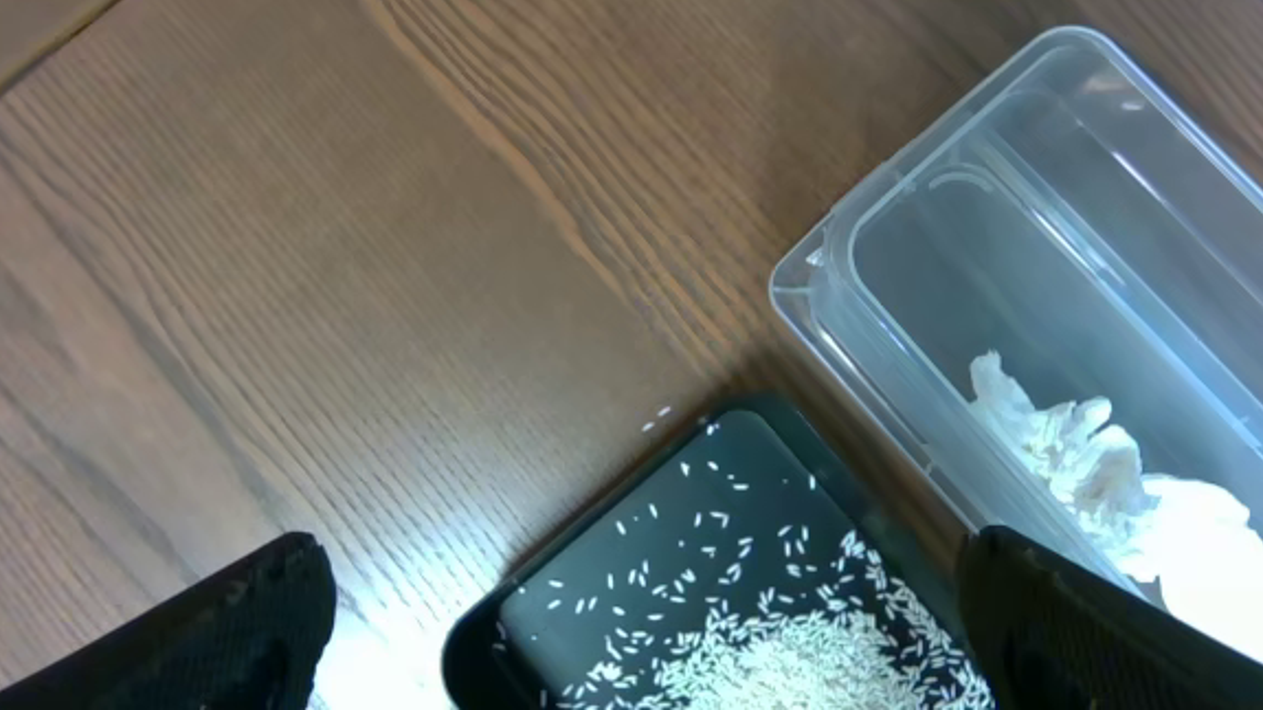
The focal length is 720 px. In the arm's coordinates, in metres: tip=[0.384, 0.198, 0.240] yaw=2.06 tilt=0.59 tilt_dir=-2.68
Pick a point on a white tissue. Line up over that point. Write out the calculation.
White tissue: at (1165, 522)
Going straight down, the gripper lands at: (626, 453)
Offset right in the picture ≈ 0.227 m
Offset up in the picture ≈ -0.025 m
Picture right, in the arm's axes = (cos(yaw), sin(yaw)) = (cos(2.06), sin(2.06)) = (-0.470, 0.883)
Picture up, in the arm's axes = (-sin(yaw), cos(yaw)) = (-0.883, -0.470)
Move = offset right × picture right + offset up × picture up = 0.227 × (-0.470, 0.883) + (-0.025) × (-0.883, -0.470) = (-0.085, 0.212) m
New position = tip + move = (0.384, 0.198) + (-0.085, 0.212) = (0.299, 0.410) m
Length of the move = √((-0.085)² + 0.212²) = 0.228 m
Lined up to begin with (within 0.02 m)? 0.228 ≥ 0.02, so no
